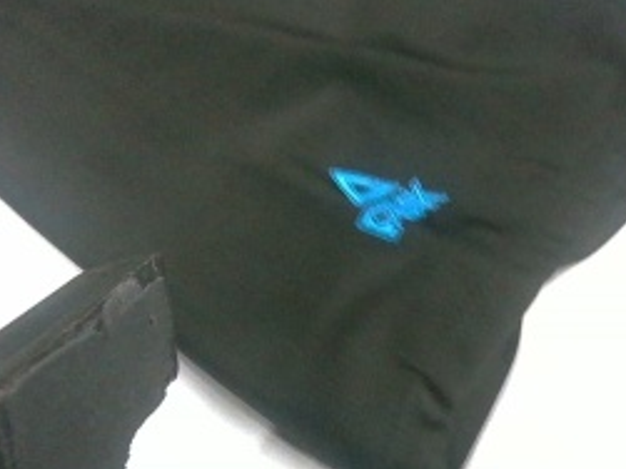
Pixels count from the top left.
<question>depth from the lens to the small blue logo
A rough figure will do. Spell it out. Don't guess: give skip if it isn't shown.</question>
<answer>six inches</answer>
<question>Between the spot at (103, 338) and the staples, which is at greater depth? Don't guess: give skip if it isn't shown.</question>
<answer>skip</answer>
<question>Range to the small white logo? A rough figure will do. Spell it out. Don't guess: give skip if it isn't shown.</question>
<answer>skip</answer>
